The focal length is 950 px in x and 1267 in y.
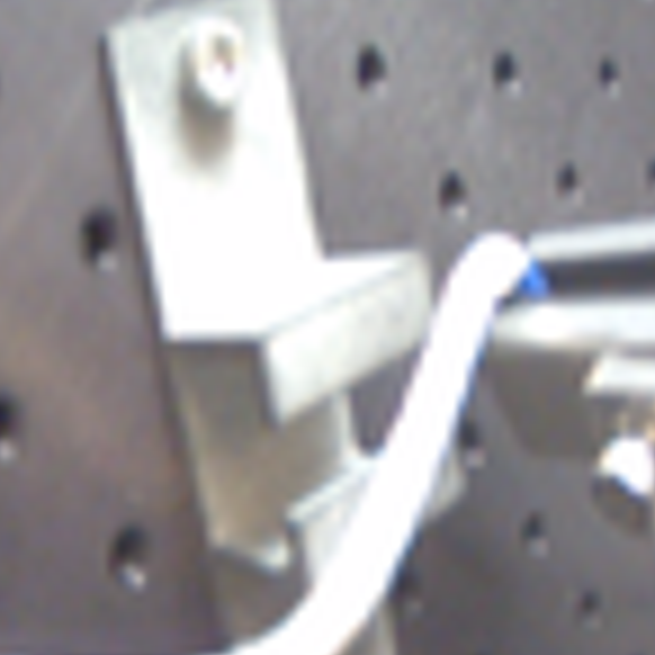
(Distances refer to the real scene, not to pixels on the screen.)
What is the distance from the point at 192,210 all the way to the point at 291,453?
0.032 metres

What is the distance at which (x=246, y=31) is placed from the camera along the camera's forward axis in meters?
0.141

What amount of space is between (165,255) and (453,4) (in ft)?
0.235

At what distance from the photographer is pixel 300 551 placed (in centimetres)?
11.8

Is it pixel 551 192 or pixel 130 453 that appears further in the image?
pixel 551 192

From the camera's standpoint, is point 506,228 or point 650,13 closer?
point 506,228

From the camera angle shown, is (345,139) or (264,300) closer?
(264,300)

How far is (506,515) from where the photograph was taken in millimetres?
181

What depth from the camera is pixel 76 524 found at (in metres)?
0.128

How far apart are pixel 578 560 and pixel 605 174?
2.49 inches

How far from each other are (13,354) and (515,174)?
10.2cm

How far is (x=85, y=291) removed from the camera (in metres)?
0.129

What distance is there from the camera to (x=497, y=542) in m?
0.179

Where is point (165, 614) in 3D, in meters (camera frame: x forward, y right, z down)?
(0.136, -0.024, 0.032)

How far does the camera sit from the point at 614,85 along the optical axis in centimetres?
20.4

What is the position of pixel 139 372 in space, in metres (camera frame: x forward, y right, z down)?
(0.134, -0.027, 0.005)

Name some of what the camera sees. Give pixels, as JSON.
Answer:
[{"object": "grey fixture", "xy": [255, 309]}]

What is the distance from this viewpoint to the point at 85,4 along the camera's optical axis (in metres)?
0.129
